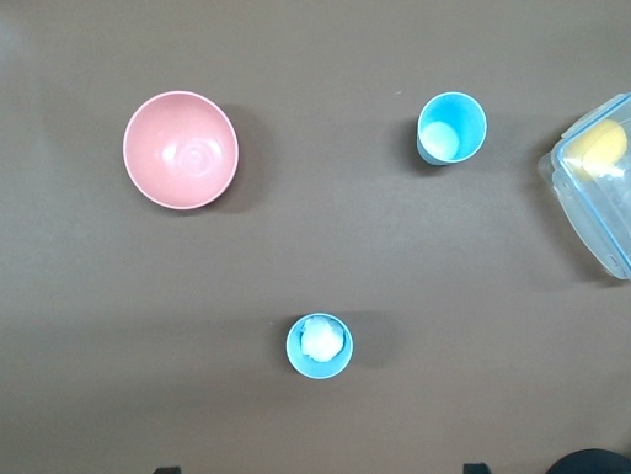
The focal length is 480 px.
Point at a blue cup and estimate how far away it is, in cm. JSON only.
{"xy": [453, 122], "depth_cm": 58.7}
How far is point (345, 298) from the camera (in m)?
0.625
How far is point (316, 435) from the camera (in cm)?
64.4
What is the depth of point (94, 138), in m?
0.602
